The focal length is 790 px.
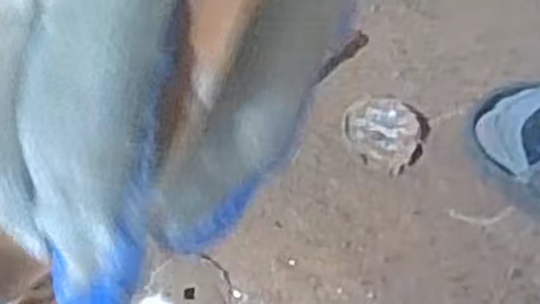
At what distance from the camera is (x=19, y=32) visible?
0.143 metres

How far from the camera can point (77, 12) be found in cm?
13.3

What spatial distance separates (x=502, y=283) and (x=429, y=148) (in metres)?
0.108

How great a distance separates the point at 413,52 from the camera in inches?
25.65

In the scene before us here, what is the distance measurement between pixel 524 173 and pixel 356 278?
13.4 cm

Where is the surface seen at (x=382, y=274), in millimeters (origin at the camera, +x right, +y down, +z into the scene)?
(75, 84, 564)

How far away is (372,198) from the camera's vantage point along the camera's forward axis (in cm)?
58.7

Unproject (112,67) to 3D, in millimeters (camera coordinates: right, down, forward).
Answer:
(-27, -14, 133)

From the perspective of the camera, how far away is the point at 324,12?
0.530ft

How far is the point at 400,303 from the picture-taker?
0.558m

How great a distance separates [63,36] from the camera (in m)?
0.133

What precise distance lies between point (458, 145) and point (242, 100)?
48.2cm

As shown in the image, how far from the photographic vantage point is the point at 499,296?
22.43 inches

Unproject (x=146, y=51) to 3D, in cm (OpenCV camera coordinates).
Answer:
(-2.1, -1.7, 13.6)

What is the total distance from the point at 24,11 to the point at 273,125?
0.172 feet

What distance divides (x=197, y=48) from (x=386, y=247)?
44.7cm

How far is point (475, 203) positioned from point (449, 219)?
24 mm

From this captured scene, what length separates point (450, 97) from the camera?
63.6 cm
